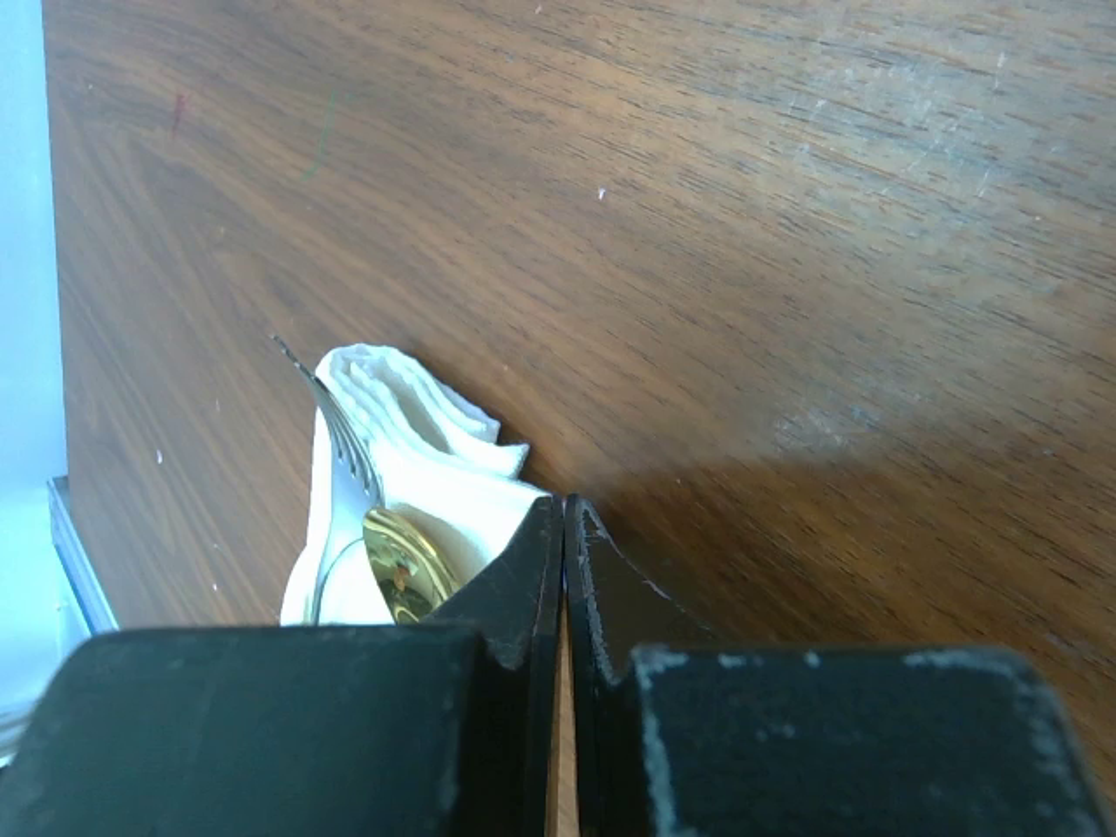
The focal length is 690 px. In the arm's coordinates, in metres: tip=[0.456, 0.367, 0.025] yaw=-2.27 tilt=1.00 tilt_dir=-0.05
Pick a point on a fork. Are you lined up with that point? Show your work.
Fork: pixel (354, 480)
Where the gripper would land, going straight down: (585, 506)
Gap right in the image ≈ -0.063 m
Gap up in the image ≈ 0.000 m
Image right, in the arm's axes = (cos(yaw), sin(yaw)) = (cos(-2.27), sin(-2.27)) = (-0.644, -0.765)
Image up, in the arm's axes = (-sin(yaw), cos(yaw)) = (0.765, -0.644)
Move = gap right × image right + gap up × image up = -0.063 × (-0.644, -0.765) + 0.000 × (0.765, -0.644) = (0.041, 0.048) m
Goal = tip + move = (0.456, 0.367) + (0.041, 0.048) = (0.497, 0.415) m
Distance to move = √(0.041² + 0.048²) = 0.063 m
Lined up (within 0.02 m)? 0.063 ≥ 0.02, so no
